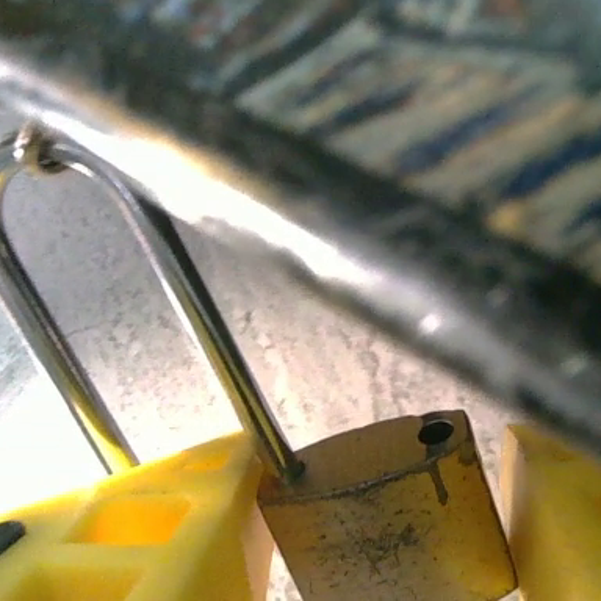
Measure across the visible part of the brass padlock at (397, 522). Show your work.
Real size ≈ 2.8 cm
Opposite edges: (284, 558), (490, 494)
Size in the image = sqrt((490 - 284)^2 + (558 - 494)^2) = 216 px
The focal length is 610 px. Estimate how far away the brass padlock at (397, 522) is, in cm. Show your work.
Depth = focal length * real size / size in the image = 610 * 2.8 / 216 = 7.9 cm
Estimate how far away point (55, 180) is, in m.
0.144
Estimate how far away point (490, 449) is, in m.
0.100
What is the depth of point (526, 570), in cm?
7.6
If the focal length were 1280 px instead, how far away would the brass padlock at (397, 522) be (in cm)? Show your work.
Depth = focal length * real size / size in the image = 1280 * 2.8 / 216 = 16.6 cm
